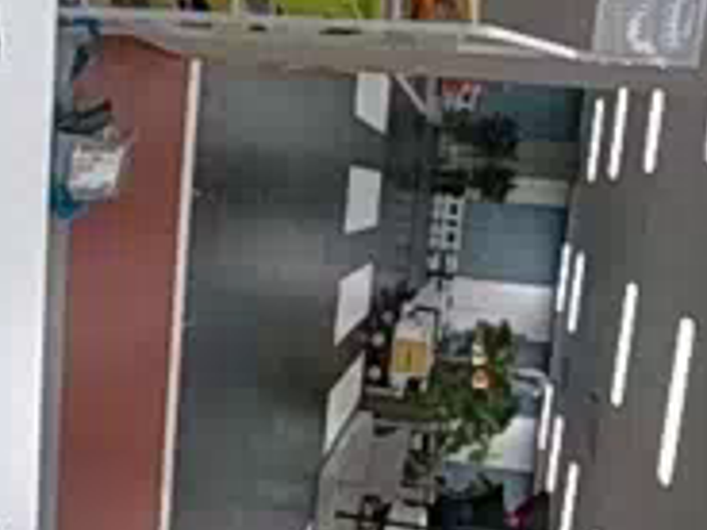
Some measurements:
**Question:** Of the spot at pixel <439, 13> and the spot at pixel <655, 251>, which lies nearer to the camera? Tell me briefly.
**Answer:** The spot at pixel <439, 13>, it seems.

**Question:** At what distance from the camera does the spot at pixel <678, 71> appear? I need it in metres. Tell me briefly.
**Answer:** Approximately 2.38 metres.

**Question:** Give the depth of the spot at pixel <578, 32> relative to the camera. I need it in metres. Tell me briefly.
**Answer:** The camera is 2.02 metres from the spot at pixel <578, 32>.

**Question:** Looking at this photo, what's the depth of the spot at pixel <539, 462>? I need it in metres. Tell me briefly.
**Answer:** About 10.29 metres from the camera.

